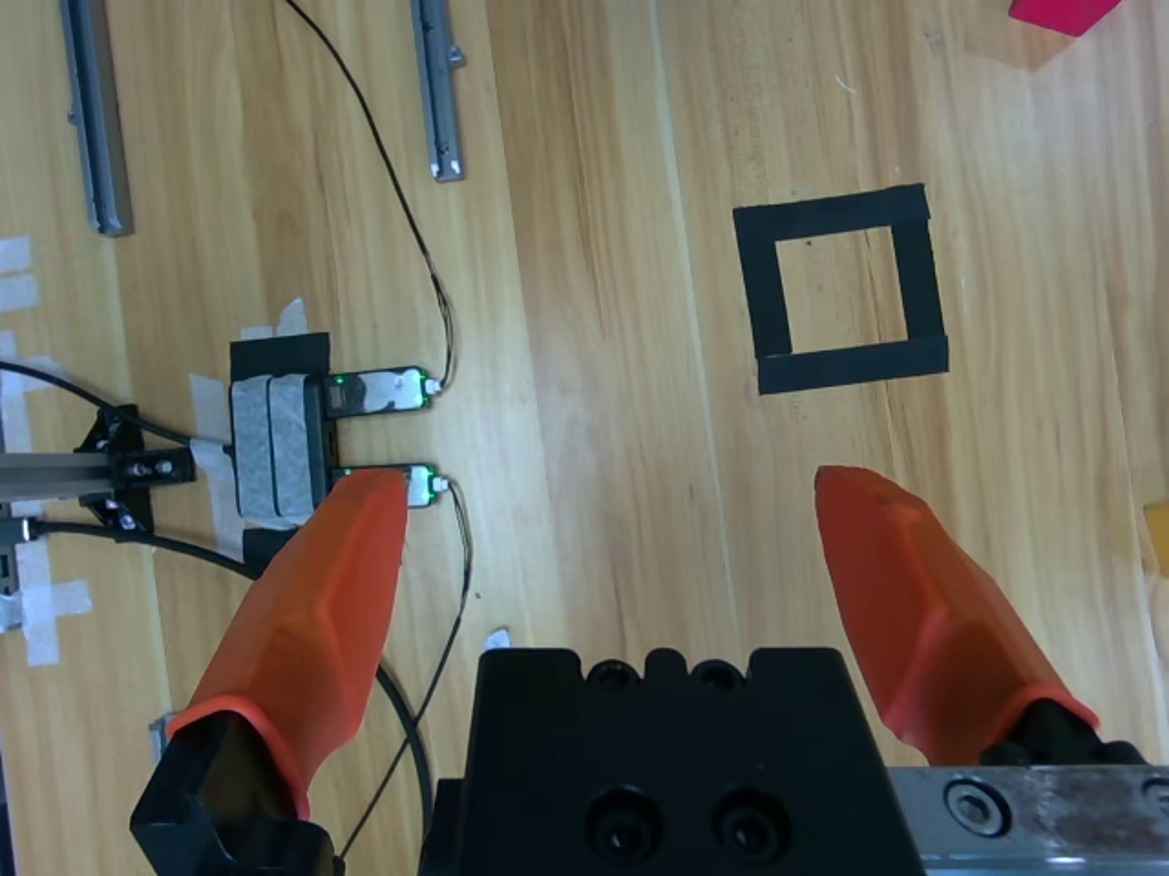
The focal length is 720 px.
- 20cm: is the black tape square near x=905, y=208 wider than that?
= No.
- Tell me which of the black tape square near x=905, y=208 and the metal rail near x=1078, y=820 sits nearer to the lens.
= metal rail
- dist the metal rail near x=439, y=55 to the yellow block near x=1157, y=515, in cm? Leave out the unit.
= 45.0
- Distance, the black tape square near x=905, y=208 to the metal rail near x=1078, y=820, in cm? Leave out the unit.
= 37.4
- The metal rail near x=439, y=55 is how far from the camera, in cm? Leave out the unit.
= 38.0
